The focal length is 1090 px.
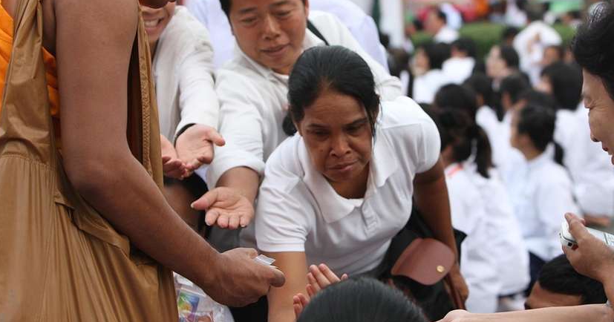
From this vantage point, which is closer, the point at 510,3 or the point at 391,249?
the point at 391,249

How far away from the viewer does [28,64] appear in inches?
80.4

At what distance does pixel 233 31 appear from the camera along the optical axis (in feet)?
11.4

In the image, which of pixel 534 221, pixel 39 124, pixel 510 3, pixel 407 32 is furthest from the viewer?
pixel 510 3

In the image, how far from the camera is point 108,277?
7.04 feet

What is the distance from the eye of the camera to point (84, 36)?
6.76ft

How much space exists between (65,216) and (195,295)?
87cm

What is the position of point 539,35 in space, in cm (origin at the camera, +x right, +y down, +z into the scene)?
(259, -140, 1207)

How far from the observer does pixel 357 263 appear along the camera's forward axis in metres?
3.33

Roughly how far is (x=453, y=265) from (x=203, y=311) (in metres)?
0.99

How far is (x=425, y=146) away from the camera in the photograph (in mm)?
3315

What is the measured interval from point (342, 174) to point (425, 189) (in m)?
0.58

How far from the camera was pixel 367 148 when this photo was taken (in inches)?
121

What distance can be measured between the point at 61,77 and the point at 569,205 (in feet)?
16.2

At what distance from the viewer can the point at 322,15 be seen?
12.4 feet

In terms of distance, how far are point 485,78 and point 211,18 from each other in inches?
178

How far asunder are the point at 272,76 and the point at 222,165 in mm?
468

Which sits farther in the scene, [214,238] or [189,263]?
[214,238]

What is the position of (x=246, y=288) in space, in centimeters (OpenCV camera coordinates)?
(-13, 27, 234)

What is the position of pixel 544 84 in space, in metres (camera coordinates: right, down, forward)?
(1.94, -0.63, 8.86)

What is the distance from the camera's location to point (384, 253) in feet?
11.2

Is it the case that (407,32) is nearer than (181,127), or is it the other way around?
(181,127)

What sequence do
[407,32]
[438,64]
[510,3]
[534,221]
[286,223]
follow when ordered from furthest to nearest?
1. [510,3]
2. [407,32]
3. [438,64]
4. [534,221]
5. [286,223]
